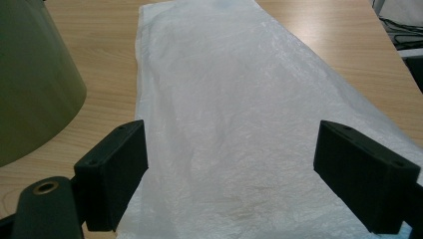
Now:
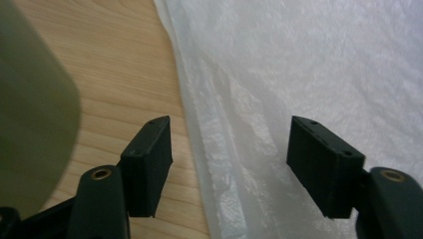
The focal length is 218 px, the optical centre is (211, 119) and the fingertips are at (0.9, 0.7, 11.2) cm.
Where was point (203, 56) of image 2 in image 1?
[151, 70]
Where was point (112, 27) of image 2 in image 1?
[110, 61]
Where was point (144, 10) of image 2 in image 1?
[130, 53]
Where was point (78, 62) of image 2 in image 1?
[89, 77]
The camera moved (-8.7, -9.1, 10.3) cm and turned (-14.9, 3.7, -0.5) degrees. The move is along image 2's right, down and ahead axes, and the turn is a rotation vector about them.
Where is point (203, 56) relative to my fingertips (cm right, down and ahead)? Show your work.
In image 1: (151, 70)
Lens distortion: small
With the camera's turn undone = (151, 70) rotated by (14.9, -3.7, 0.5) degrees = (129, 3)
Shift in x = 129 - 203 = -74 px
Pixels from centre = 129 - 211 = -82 px
Depth = (focal length × move right - pixels from centre × move ahead) / shift = (218 × (-8.7) - (-82) × 10.3) / (-74) = (-1896.6 - (-844.6)) / (-74) = -1052 / (-74) = 14.2 cm
Right of the camera = (x - centre x) × depth / focal length = (203 - 211) × 14.2 / 218 = -0.5 cm
Down from the camera = (y - centre y) × depth / focal length = (56 - 119) × 14.2 / 218 = -4.1 cm
Offset = (right, down, depth) - fingertips = (-0.5, -4.1, 14.2) - (0.9, 0.7, 11.2) = (-1.4, -4.8, 3.0) cm
If I closed now, would that point be between the fingertips? no
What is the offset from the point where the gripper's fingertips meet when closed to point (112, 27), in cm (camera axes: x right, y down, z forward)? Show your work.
In image 1: (110, 61)
Lens distortion: small
With the camera's turn undone = (110, 61) rotated by (14.9, -3.7, 0.5) degrees = (80, -11)
Shift in y = -11 - 27 = -38 px
Pixels from centre = -11 - 119 = -130 px
Depth = (focal length × move down - pixels from centre × move ahead) / shift = (218 × (-9.1) - (-130) × 10.3) / (-38) = (-1983.8 - (-1339)) / (-38) = -644.8 / (-38) = 17.0 cm
Right of the camera = (x - centre x) × depth / focal length = (112 - 211) × 17.0 / 218 = -7.7 cm
Down from the camera = (y - centre y) × depth / focal length = (27 - 119) × 17.0 / 218 = -7.2 cm
Offset = (right, down, depth) - fingertips = (-7.7, -7.2, 17.0) - (0.9, 0.7, 11.2) = (-8.6, -7.9, 5.8) cm
If I closed now, would that point be between the fingertips? no
